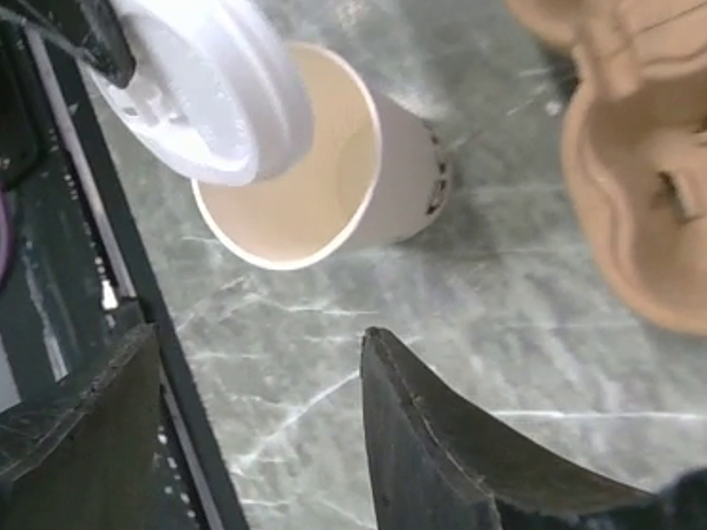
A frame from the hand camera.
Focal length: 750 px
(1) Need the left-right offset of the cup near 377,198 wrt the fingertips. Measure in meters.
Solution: Right 0.037 m
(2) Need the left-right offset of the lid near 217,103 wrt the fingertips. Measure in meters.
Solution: Left 0.016 m
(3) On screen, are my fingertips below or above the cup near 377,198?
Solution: Below
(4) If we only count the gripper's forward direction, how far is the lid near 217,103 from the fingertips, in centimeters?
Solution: Around 9.3 cm
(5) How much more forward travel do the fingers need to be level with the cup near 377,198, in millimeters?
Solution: Around 110 mm
